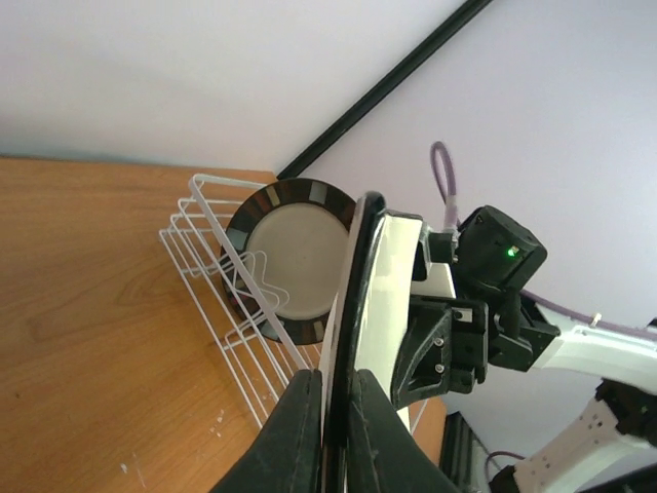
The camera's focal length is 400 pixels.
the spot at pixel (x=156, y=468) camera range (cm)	35
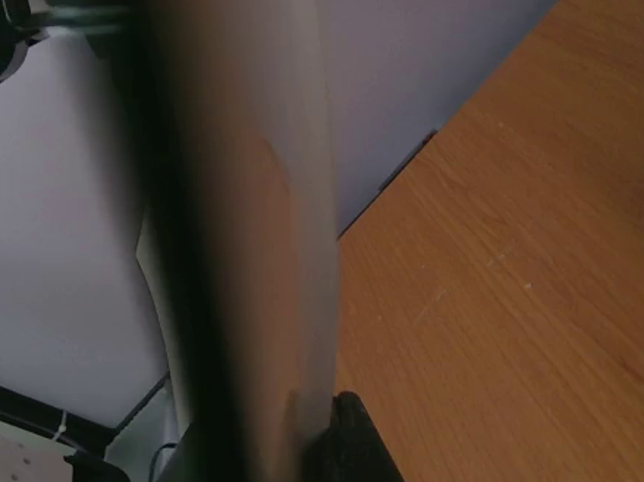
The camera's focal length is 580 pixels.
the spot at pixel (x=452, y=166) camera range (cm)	50
